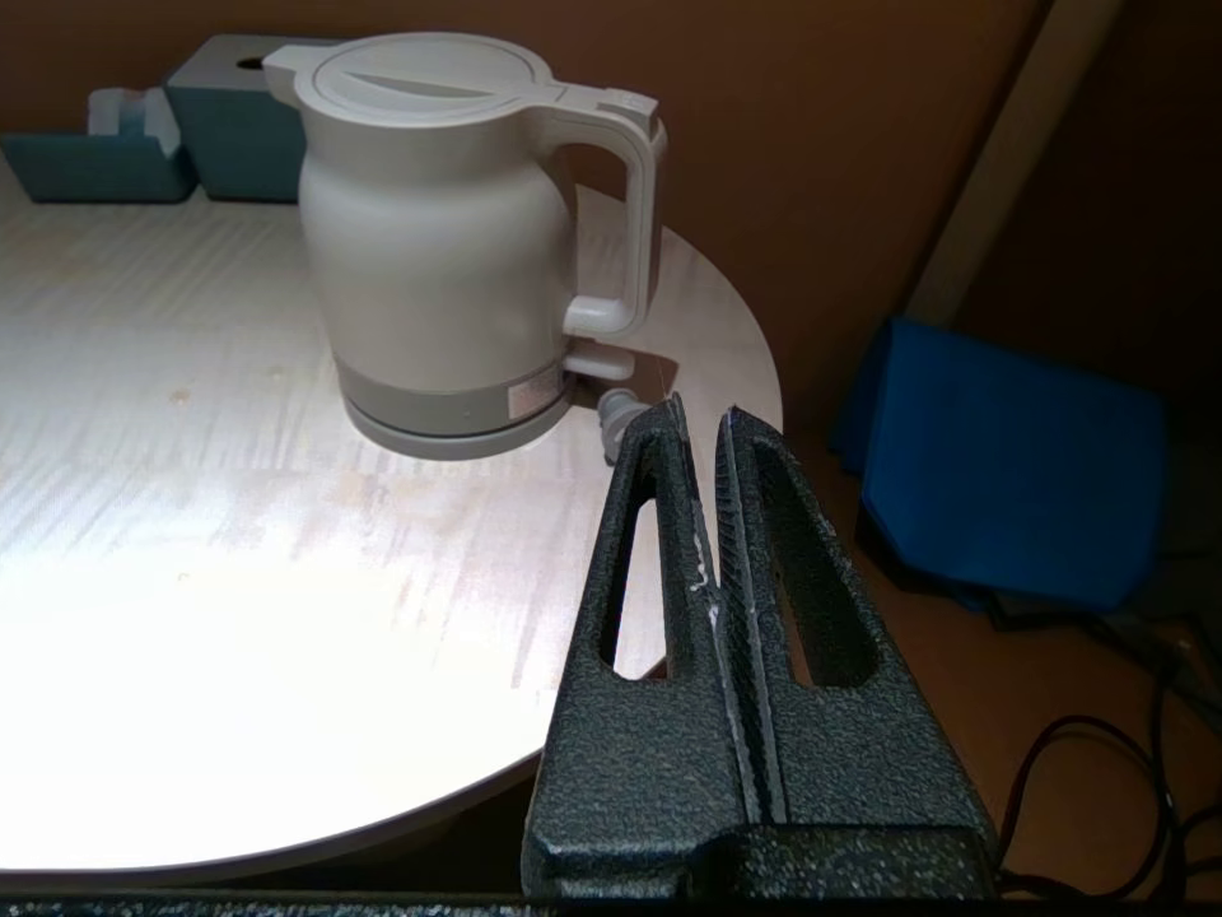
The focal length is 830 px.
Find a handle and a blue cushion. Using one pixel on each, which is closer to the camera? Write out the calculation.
Handle: at (606, 119), depth ≈ 35.8 cm
Blue cushion: at (1002, 447), depth ≈ 75.3 cm
Compare the depths: 35.8 < 75.3
Closer: handle
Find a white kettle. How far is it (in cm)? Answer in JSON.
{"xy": [442, 116], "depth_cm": 33.9}
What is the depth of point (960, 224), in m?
0.807
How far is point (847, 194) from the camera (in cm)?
79.6
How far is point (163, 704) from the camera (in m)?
0.348
